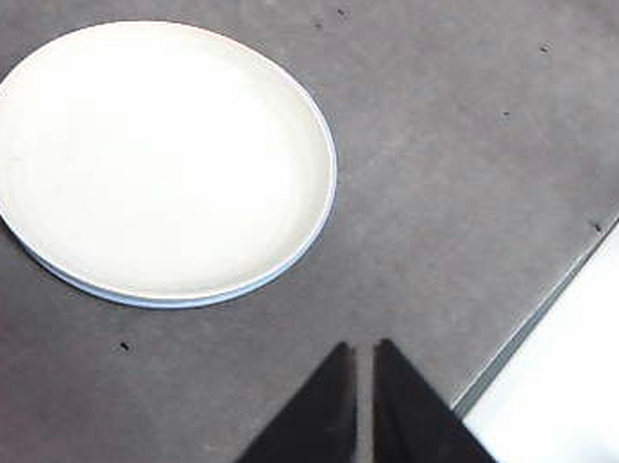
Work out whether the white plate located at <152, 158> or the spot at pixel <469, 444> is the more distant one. The white plate located at <152, 158>
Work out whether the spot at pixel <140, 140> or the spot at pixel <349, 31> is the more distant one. The spot at pixel <349, 31>
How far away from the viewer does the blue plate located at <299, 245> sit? 49.4 centimetres
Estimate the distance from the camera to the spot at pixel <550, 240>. 54.3 centimetres
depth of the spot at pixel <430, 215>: 53.6 centimetres
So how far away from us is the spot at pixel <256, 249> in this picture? 49.5 centimetres
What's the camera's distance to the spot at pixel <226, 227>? 50.2 centimetres
